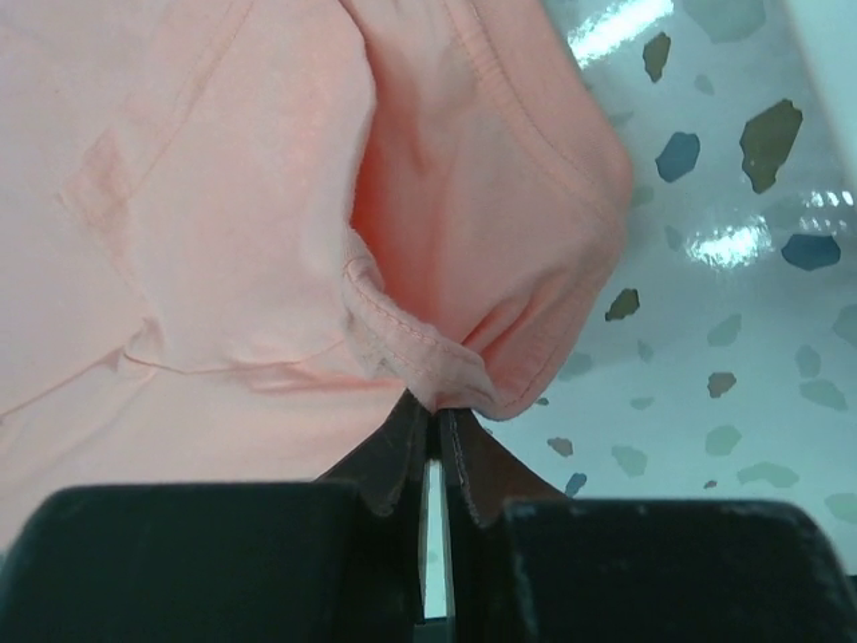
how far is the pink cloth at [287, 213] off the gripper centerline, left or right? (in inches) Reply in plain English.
The lateral offset of the pink cloth at [287, 213] from the gripper fingertips is 2.5 in left.
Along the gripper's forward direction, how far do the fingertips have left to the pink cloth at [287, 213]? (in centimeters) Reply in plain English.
The along-axis distance from the fingertips to the pink cloth at [287, 213] works out to 10.2 cm.
